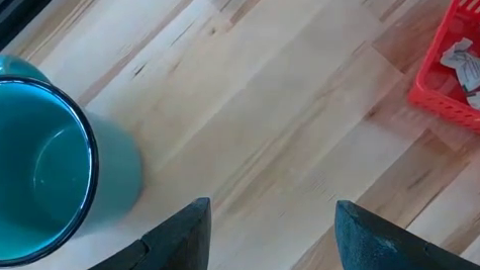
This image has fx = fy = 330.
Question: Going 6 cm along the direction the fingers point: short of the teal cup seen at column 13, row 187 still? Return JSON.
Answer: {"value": true}

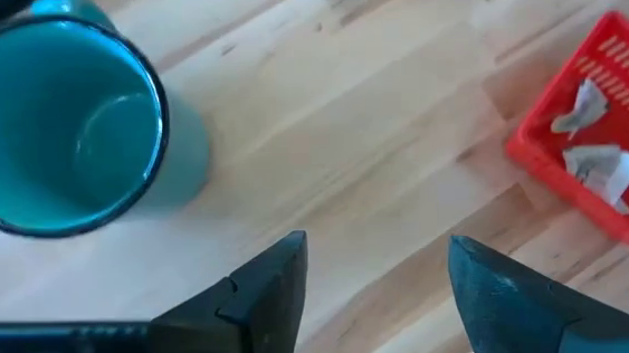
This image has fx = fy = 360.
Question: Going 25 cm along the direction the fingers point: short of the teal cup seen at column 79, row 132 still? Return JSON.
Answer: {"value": false}

